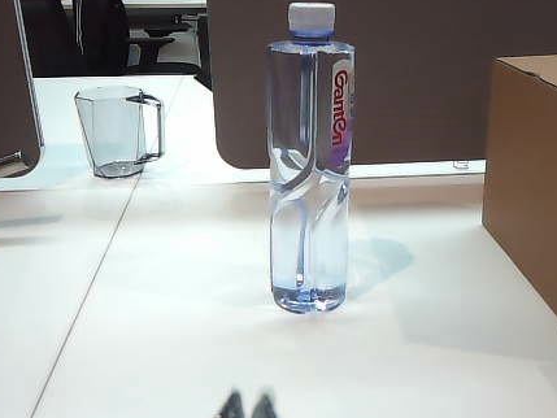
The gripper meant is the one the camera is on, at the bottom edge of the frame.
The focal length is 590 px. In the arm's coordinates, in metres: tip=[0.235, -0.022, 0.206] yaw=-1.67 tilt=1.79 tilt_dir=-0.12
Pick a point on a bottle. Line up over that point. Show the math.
Bottle: at (310, 161)
Going straight down, the gripper lands: below the picture
Offset right in the picture ≈ 0.011 m
Offset up in the picture ≈ 0.329 m
Picture right, in the arm's axes = (cos(yaw), sin(yaw)) = (cos(-1.67), sin(-1.67)) = (-0.099, -0.995)
Picture up, in the arm's axes = (-sin(yaw), cos(yaw)) = (0.995, -0.099)
Move = offset right * picture right + offset up * picture up = 0.011 * (-0.099, -0.995) + 0.329 * (0.995, -0.099) = (0.326, -0.044) m
Goal = tip + move = (0.235, -0.022) + (0.326, -0.044) = (0.561, -0.066) m
Distance to move = sqrt(0.326^2 + (-0.044)^2) = 0.329 m
Lined up to begin with (within 0.02 m)? 0.329 >= 0.02, so no
